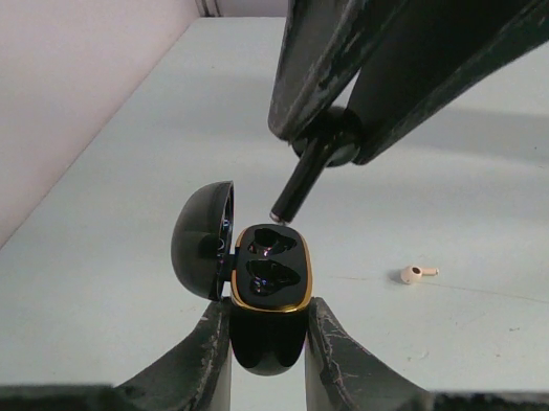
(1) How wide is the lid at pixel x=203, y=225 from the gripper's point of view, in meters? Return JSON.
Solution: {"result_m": 0.016}
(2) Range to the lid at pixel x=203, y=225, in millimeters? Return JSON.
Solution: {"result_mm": 122}
